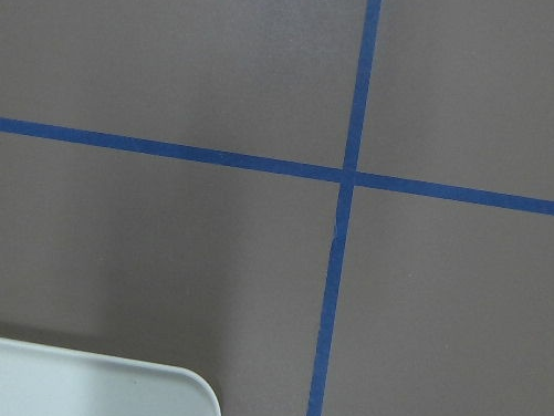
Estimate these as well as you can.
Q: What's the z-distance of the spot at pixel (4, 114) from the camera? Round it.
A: 0.37 meters
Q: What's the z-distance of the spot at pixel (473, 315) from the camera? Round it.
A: 0.37 meters
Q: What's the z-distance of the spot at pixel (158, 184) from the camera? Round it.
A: 0.37 meters
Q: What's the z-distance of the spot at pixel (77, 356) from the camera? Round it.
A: 0.36 meters
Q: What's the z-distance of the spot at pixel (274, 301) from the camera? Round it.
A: 0.37 meters
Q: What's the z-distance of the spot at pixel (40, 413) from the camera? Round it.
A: 0.36 meters
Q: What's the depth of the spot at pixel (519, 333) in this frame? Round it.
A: 0.37 meters
